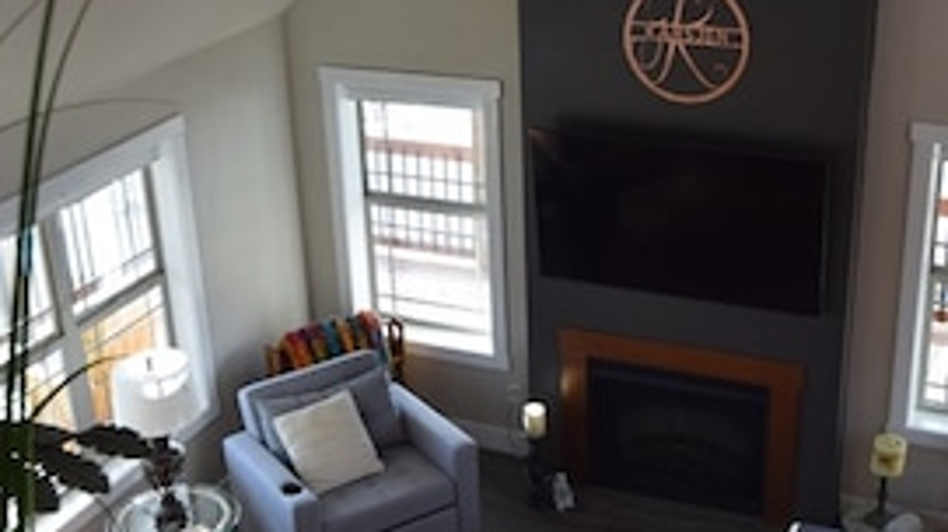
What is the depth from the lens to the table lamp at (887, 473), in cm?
615.6
